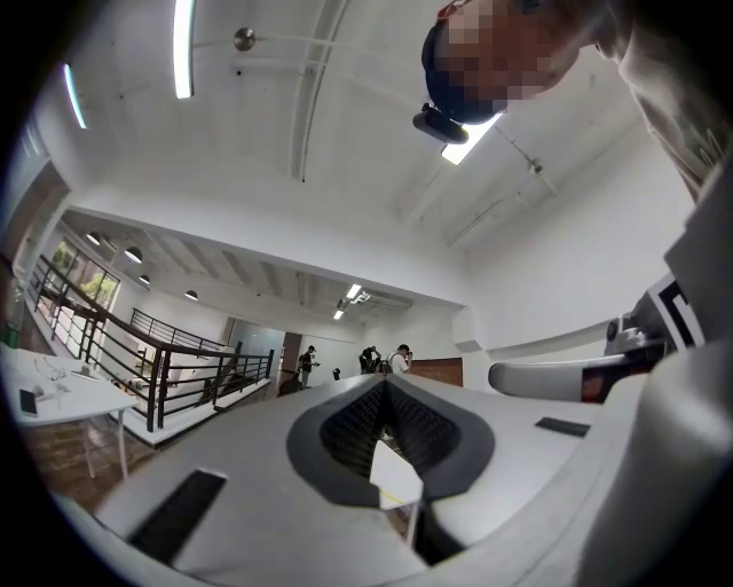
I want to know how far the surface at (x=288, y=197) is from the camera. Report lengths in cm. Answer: about 177 centimeters
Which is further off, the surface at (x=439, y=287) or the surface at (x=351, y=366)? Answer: the surface at (x=351, y=366)
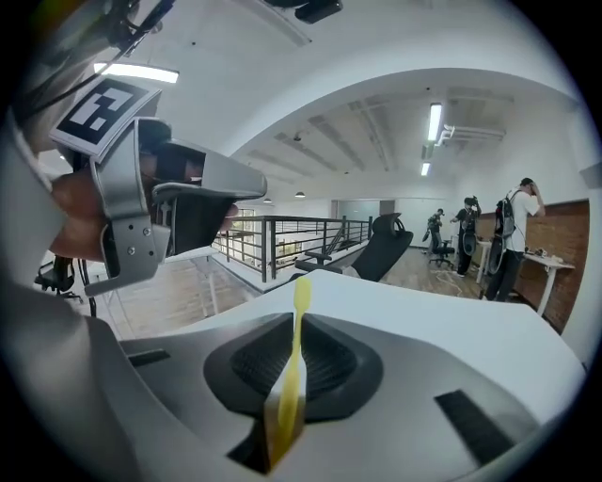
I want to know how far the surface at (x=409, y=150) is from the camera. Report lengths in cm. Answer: about 307 centimeters
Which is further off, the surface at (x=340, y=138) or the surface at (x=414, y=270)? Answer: the surface at (x=340, y=138)
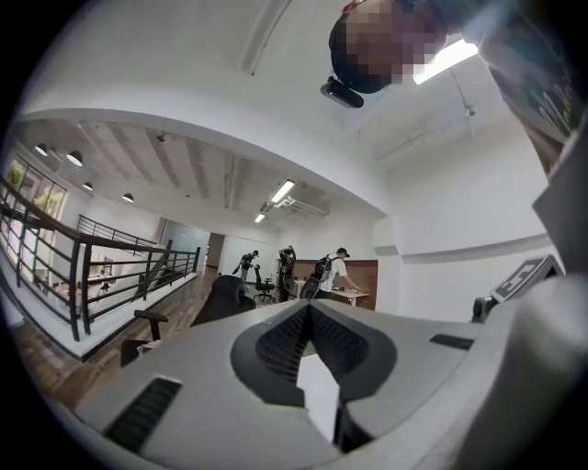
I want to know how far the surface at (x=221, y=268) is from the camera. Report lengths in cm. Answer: about 455 centimeters
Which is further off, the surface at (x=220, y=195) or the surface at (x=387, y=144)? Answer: the surface at (x=220, y=195)
